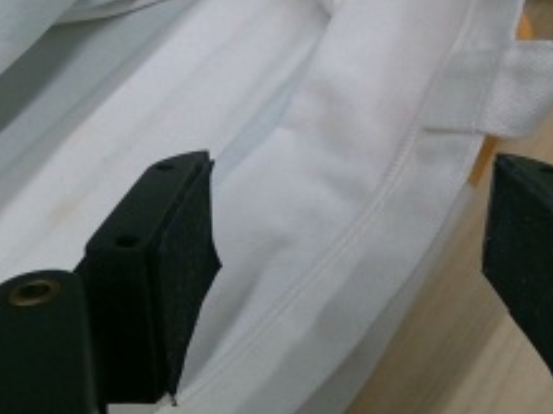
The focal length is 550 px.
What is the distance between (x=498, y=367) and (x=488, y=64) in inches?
3.49

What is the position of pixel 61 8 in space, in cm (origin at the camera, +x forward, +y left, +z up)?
(20.8, 8.0, 7.4)

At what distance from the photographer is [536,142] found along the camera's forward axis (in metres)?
0.188

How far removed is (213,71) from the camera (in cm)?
21.9

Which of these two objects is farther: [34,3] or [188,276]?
[34,3]

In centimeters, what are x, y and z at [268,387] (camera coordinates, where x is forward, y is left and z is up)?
(12.9, 0.2, -4.2)

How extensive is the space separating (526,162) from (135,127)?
153mm

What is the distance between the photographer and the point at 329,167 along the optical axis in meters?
0.171

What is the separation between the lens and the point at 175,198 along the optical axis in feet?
0.303

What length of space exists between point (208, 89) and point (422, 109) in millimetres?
93

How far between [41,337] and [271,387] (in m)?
0.072

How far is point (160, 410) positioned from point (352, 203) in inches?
2.99

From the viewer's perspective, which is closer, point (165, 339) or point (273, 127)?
point (165, 339)

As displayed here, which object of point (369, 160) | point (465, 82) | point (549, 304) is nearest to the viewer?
point (549, 304)

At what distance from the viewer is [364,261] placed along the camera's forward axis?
0.455 ft

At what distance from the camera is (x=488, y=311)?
16.6cm

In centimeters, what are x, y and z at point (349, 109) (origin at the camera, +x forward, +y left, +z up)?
(17.3, -2.4, 3.1)

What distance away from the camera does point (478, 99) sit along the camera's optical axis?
132 mm

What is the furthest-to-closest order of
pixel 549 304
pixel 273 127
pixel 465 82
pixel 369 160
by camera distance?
pixel 273 127 > pixel 369 160 > pixel 465 82 > pixel 549 304

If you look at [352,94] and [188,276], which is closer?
[188,276]

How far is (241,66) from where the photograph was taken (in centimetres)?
21.8

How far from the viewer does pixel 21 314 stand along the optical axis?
72 mm

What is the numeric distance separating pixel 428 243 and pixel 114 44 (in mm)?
169
